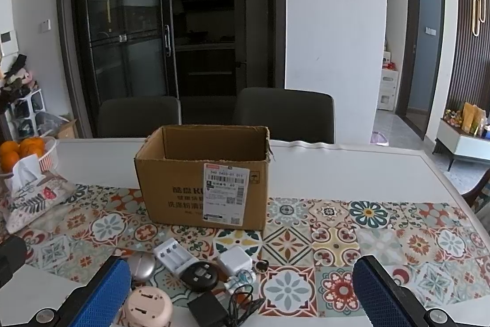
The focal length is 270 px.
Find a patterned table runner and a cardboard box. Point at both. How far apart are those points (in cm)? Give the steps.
Patterned table runner: pixel (430, 246), depth: about 45.0 cm
Cardboard box: pixel (191, 170), depth: about 45.1 cm
Difference across the image: about 49.4 cm
Depth difference = 45.1 - 45.0 = 0.1 cm
Distance = sqrt(difference across the image^2 + depth difference^2) = sqrt(49.4^2 + 0.1^2) = 49.4 cm
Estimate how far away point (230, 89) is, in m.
3.484
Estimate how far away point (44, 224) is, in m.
0.525
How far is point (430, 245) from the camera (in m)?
0.450
